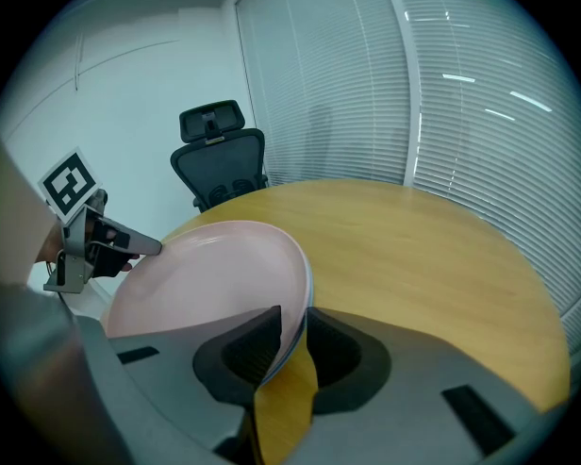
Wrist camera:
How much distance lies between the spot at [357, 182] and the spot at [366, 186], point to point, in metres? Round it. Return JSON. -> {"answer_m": 0.05}
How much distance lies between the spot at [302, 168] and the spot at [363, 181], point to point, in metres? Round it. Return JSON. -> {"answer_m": 0.52}
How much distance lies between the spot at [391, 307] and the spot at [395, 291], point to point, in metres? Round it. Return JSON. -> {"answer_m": 0.02}
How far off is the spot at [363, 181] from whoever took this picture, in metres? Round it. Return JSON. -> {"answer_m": 0.52}
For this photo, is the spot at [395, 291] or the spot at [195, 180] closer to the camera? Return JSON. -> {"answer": "spot at [395, 291]"}
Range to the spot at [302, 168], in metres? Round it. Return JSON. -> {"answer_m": 0.93}
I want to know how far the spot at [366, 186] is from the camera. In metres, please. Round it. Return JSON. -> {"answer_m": 0.47}
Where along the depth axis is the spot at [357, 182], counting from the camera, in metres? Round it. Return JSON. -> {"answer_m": 0.52}
